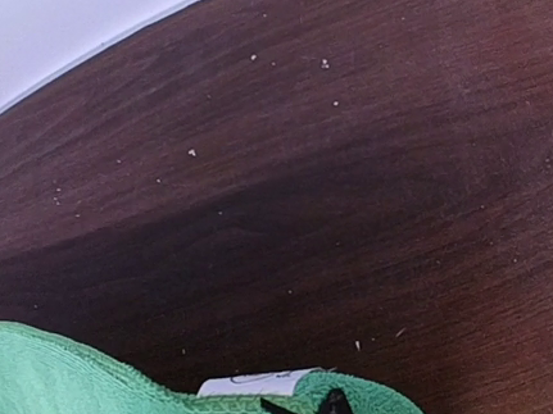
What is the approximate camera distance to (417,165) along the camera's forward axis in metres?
0.24

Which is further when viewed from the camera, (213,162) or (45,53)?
(45,53)

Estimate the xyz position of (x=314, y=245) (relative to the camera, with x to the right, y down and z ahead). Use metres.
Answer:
(0.022, 0.022, 0.250)

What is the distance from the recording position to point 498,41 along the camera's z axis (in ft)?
0.82

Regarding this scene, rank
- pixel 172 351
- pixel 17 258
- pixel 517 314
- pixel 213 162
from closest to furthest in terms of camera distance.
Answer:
pixel 517 314, pixel 172 351, pixel 213 162, pixel 17 258

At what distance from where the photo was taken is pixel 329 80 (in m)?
0.28

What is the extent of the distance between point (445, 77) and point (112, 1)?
314 mm

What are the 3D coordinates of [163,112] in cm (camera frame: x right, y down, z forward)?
(-8.9, -7.3, 32.9)

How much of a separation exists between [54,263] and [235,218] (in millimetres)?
164

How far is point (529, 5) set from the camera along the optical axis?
0.25 metres

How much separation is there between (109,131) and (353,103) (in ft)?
0.67

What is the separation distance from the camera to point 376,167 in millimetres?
252

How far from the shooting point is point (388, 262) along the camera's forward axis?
231 millimetres

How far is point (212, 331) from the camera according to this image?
0.832ft

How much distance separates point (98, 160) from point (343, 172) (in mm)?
203

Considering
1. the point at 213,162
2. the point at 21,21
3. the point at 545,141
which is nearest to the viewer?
the point at 545,141

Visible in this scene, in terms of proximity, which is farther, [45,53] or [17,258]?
[45,53]

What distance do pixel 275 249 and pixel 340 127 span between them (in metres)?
0.09

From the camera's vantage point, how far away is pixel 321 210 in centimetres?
25.5

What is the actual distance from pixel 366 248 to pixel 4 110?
43.2 cm

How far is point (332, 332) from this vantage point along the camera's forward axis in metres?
0.23

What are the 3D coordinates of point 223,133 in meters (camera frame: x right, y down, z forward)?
(-0.037, -0.051, 0.300)
